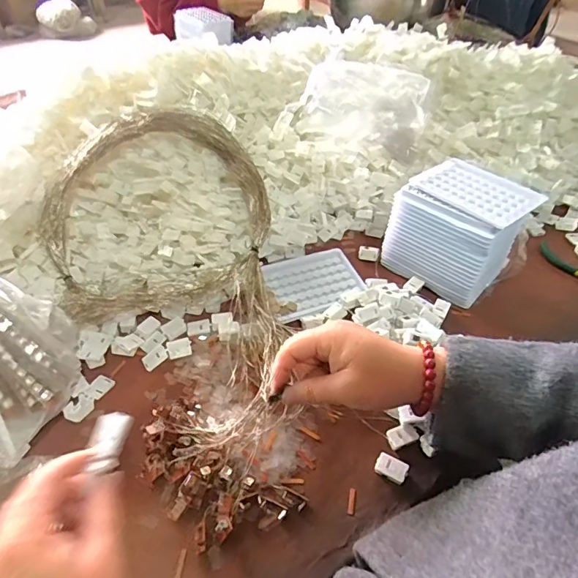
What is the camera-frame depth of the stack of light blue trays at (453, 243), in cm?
57.2
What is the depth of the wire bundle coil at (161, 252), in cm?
56.1
